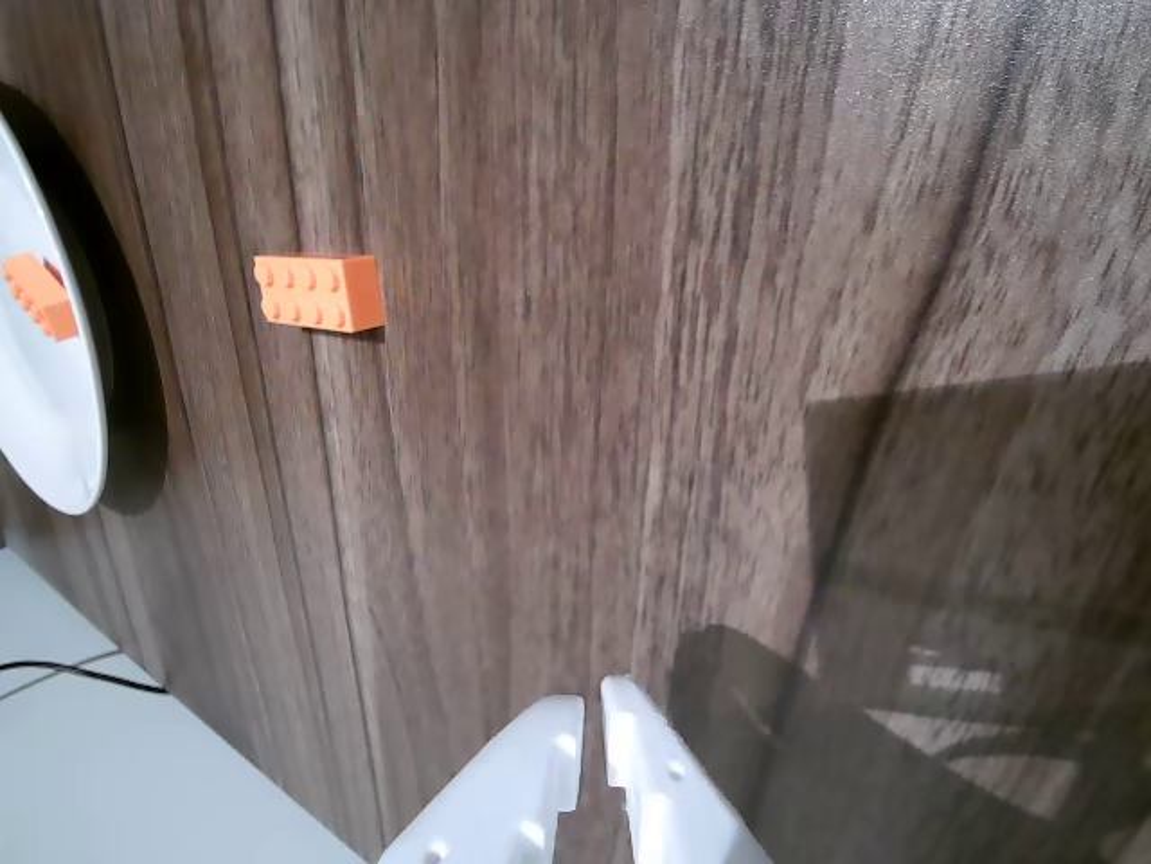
which one is more distant the lego block or the plate
plate
is the lego block thinner than 0.036 meters across
Return a boolean.
true
